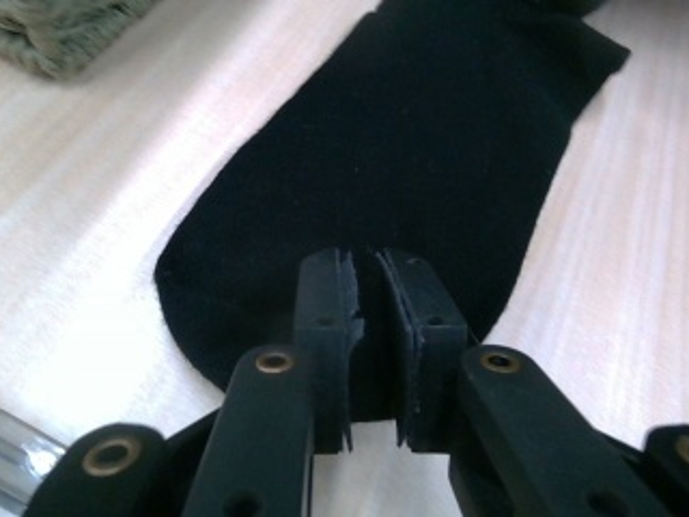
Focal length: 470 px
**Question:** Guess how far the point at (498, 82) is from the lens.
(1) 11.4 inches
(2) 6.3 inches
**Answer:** 2

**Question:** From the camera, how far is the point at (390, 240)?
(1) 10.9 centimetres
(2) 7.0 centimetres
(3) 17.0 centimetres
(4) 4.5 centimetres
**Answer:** 1

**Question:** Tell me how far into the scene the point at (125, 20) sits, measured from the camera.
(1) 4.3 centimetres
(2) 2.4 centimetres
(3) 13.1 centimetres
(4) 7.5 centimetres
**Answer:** 3

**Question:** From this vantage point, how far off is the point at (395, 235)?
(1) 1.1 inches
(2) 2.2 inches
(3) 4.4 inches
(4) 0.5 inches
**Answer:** 3

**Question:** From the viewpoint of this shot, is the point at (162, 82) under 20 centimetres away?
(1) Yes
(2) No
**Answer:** 1

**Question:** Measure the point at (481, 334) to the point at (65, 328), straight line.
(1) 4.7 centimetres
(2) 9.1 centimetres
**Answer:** 2

